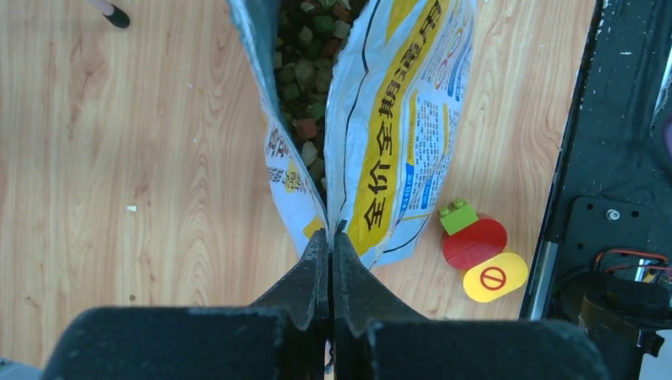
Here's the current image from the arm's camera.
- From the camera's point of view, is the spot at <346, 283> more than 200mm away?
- No.
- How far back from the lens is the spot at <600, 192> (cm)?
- About 35.7cm.
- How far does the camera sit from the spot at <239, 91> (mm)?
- The camera is 419mm from the spot at <239, 91>.
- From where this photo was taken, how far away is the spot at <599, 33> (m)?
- 0.345m from the camera.
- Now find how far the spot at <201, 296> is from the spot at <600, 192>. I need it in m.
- Roughly 0.458m.
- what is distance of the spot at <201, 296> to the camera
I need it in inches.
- Around 17.9in.
